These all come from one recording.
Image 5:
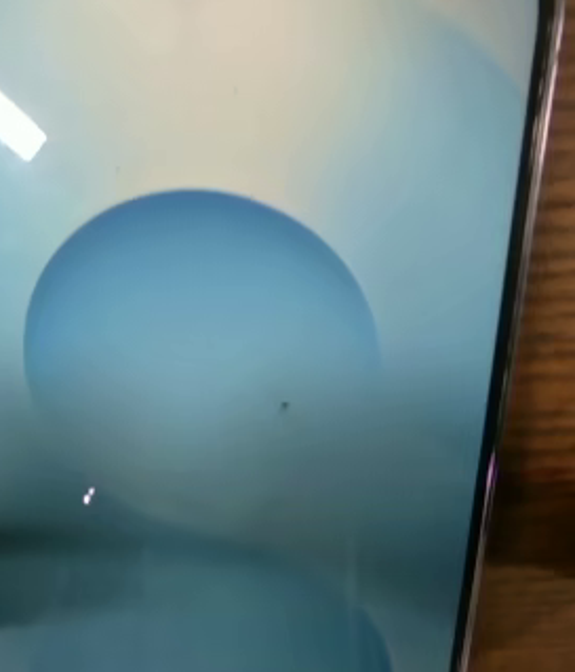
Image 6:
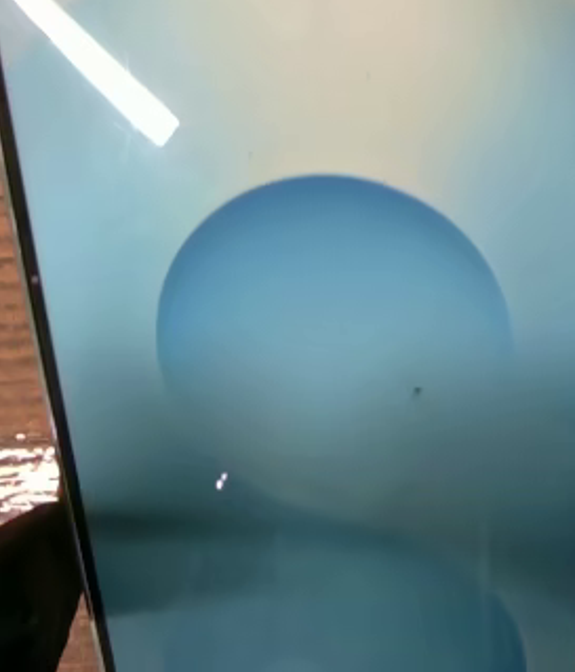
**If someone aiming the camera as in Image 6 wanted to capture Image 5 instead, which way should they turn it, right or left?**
Right

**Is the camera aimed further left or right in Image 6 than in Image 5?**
Left

